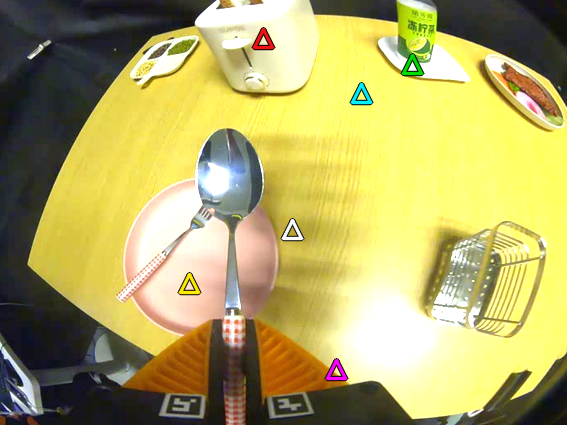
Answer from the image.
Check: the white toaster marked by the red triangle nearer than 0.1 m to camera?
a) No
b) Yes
a) No

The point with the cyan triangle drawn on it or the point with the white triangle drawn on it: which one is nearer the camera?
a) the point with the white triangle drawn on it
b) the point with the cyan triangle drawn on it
a) the point with the white triangle drawn on it

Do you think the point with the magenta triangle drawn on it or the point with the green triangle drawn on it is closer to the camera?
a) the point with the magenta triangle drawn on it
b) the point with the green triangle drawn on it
a) the point with the magenta triangle drawn on it

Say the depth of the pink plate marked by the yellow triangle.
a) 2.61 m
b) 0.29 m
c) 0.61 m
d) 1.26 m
b) 0.29 m

